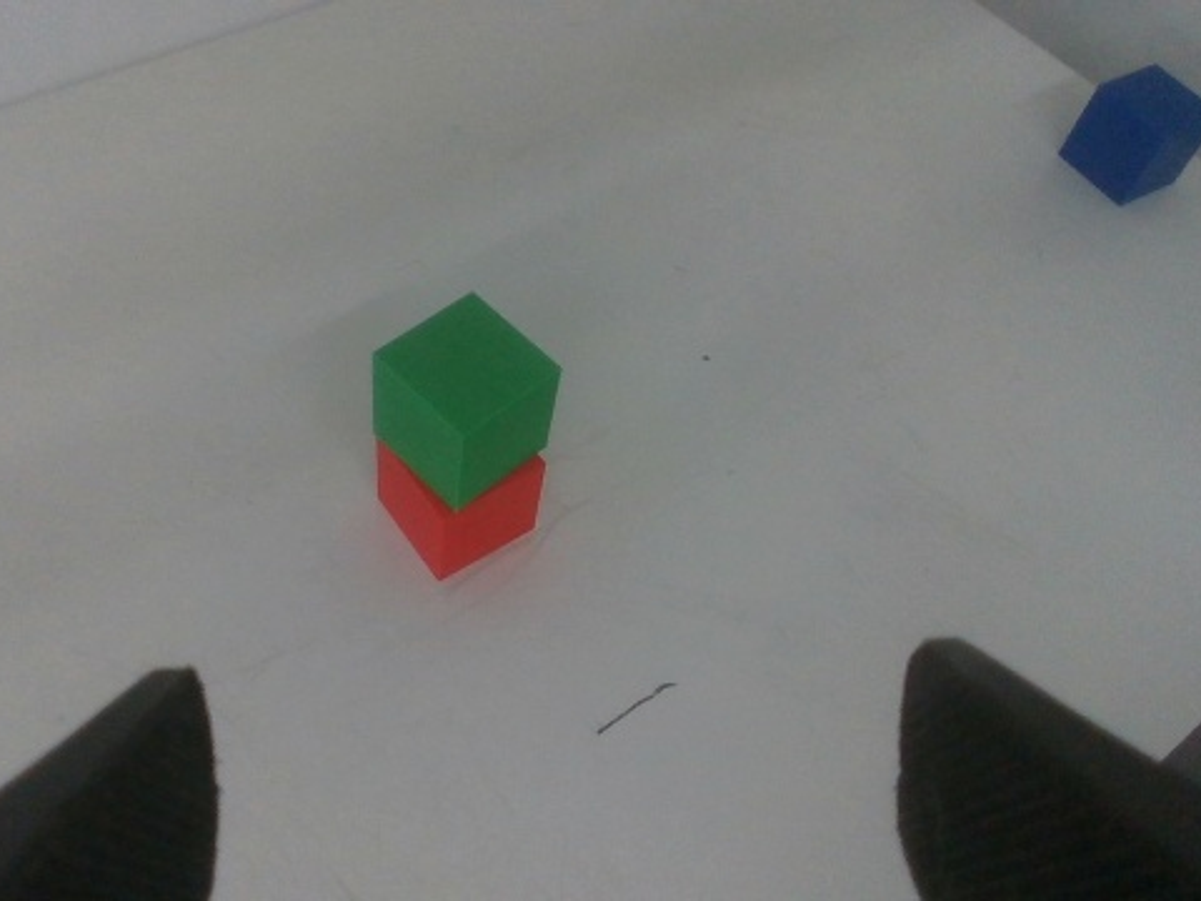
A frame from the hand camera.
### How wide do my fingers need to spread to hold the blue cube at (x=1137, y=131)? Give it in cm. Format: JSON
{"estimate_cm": 6.7}

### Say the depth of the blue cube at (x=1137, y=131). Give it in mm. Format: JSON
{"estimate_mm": 628}

